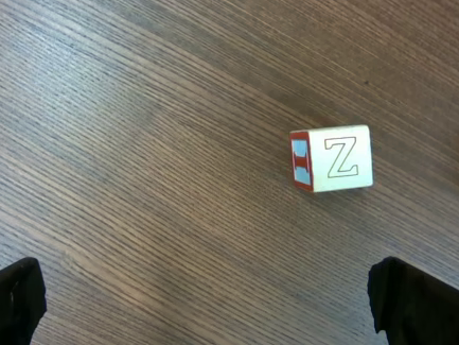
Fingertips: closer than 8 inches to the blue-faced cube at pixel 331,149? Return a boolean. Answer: True
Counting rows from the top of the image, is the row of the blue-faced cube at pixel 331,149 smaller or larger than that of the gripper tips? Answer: Smaller
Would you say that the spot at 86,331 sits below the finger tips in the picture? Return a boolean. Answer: True
